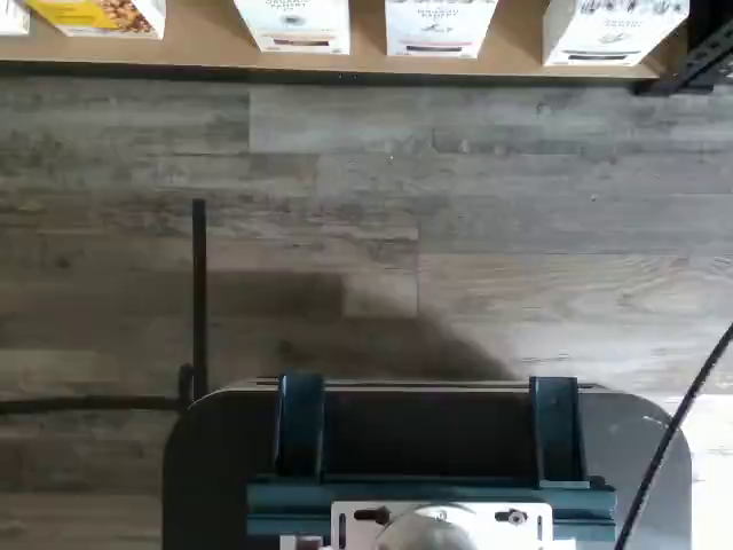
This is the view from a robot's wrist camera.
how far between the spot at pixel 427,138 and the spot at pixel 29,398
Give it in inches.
27.0

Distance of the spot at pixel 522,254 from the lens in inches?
38.9

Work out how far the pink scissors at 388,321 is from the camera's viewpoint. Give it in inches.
can't see any pink scissors

